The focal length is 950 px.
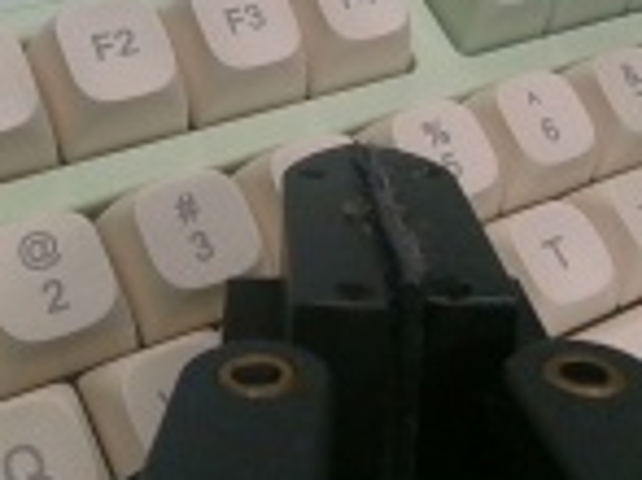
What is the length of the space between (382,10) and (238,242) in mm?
45

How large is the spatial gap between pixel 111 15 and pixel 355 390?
0.218 ft

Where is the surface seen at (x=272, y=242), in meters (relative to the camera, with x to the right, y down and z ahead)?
(-0.006, 0.000, 0.116)

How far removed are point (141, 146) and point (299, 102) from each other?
25 mm

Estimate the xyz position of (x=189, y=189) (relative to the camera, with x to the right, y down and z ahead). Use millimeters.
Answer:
(-16, -6, 114)

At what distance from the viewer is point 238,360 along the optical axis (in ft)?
0.240

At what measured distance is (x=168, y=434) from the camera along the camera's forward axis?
0.214ft

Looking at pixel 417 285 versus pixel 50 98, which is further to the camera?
pixel 50 98

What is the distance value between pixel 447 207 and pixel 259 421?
30mm

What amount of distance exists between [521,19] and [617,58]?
16 millimetres

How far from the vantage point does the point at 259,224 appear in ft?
0.383

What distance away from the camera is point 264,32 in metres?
0.128

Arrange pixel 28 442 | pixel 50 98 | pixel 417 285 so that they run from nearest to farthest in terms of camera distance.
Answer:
1. pixel 417 285
2. pixel 28 442
3. pixel 50 98

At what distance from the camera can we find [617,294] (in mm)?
134

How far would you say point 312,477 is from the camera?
0.202 ft

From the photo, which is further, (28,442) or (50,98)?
(50,98)

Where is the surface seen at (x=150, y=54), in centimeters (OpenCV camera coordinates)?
(-2.2, -2.4, 12.0)

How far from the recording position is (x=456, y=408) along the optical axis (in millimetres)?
77

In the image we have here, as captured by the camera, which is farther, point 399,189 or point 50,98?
point 50,98

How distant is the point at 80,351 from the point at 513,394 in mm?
53

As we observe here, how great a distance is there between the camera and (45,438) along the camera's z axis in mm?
97

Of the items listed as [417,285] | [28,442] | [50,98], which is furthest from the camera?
[50,98]

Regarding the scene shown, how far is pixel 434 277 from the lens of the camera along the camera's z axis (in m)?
0.077
